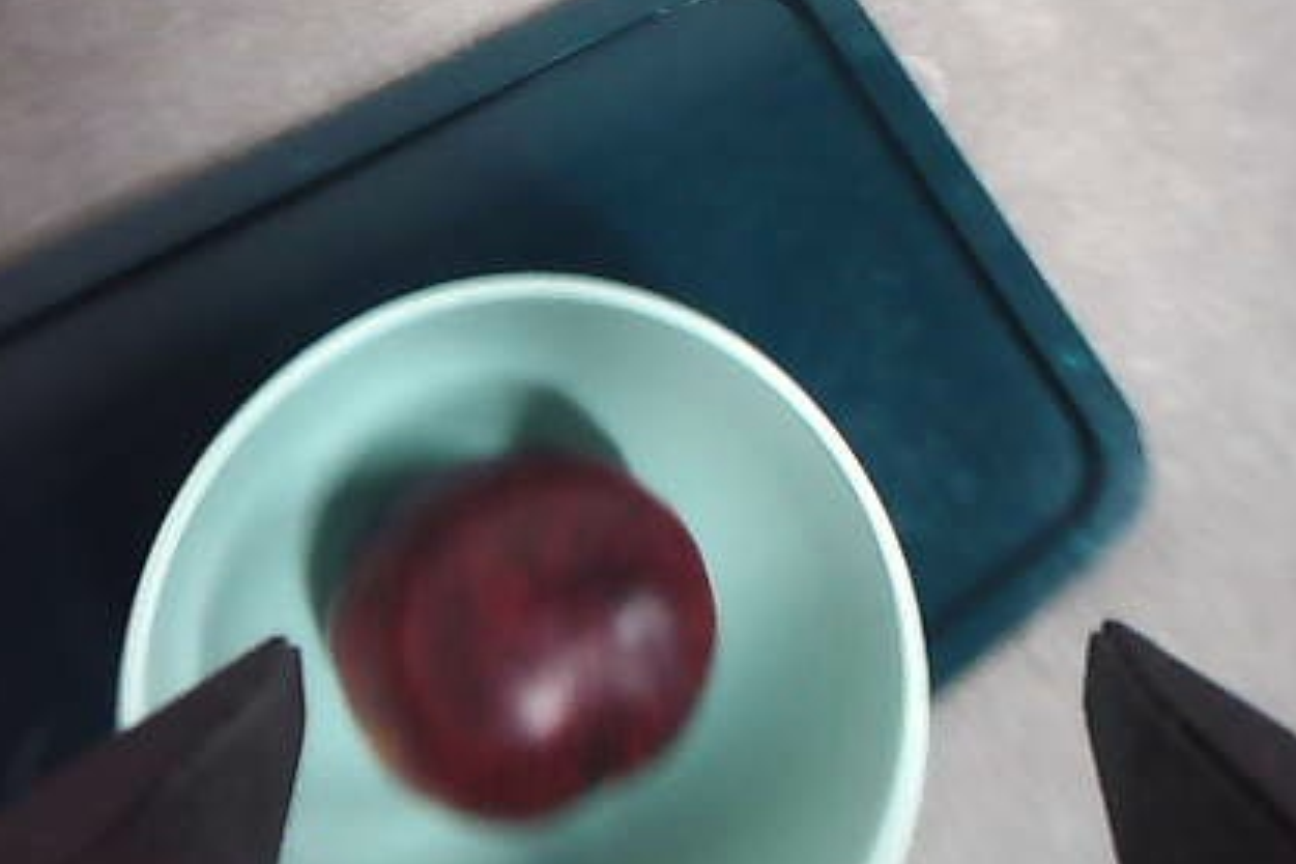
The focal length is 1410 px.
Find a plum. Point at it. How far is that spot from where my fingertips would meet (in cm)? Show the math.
Where the fingertips would meet: pixel (712, 670), depth ~ 12.3 cm
Plum: pixel (523, 616), depth ~ 22.1 cm
Ahead = object depth - fingertip depth = 22.1 - 12.3 = 9.8 cm
Right of the fingertips ~ -2.9 cm
Down from the fingertips ~ 1.5 cm
Distance = sqrt(ahead**2 + right**2 + down**2) = sqrt(9.8**2 + (-2.9)**2 + 1.5**2) = 10.3 cm
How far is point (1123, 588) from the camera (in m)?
0.314
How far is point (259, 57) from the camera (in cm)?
28.7
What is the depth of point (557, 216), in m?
0.294
